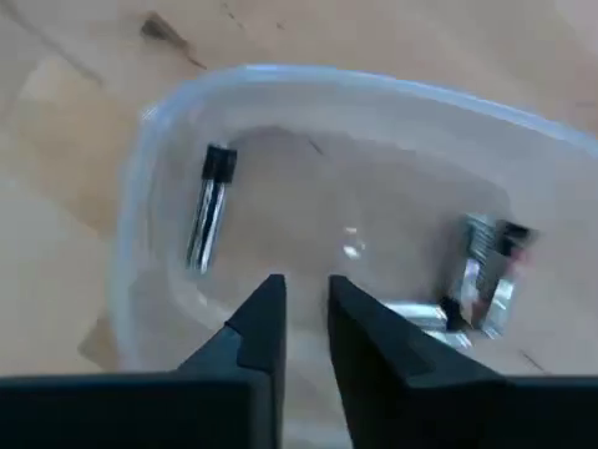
[INFO] depth to pixel column 206, row 99 (centimetres): 14.7
[INFO] pixel column 256, row 273 distance to camera (centimetres): 16.0
[INFO] camera-to-pixel column 562, row 53 distance (centimetres): 15.3
[INFO] pixel column 334, row 196 depth (centimetres): 15.7
[INFO] depth of pixel column 8, row 302 (centimetres): 15.4
[INFO] distance between pixel column 206, row 99 and pixel column 13, row 261 (centimetres): 9.9
